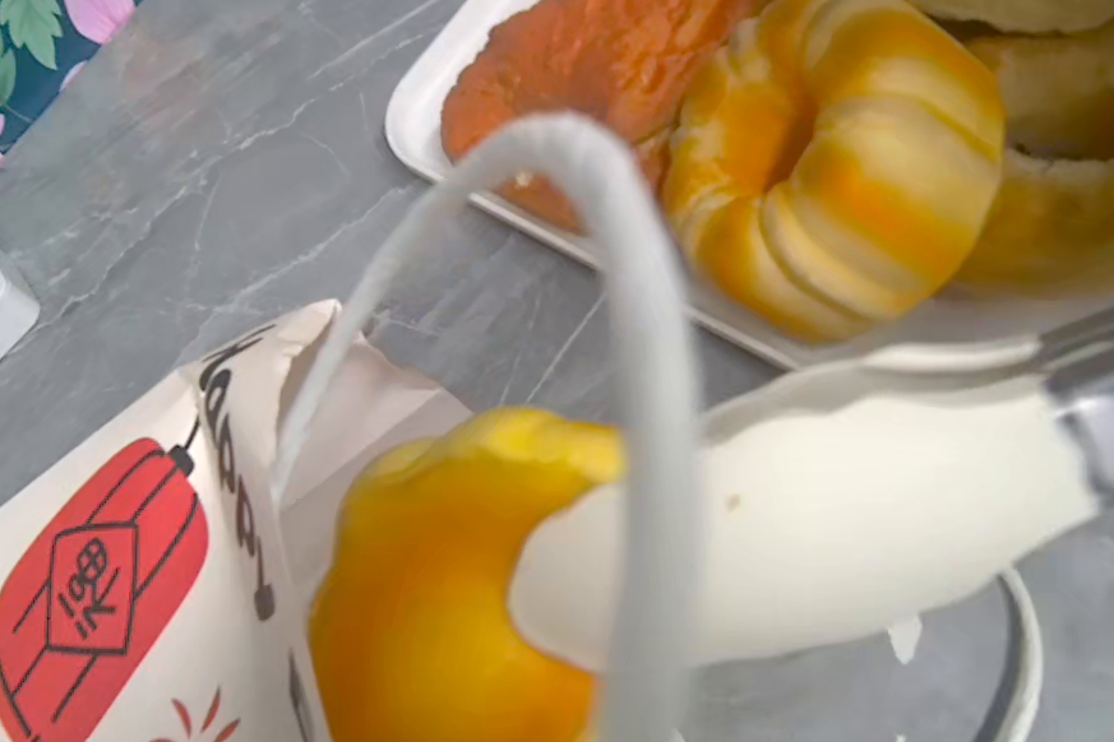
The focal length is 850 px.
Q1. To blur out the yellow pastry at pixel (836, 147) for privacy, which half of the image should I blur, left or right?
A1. Right.

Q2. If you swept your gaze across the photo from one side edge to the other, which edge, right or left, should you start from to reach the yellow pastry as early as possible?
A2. Right.

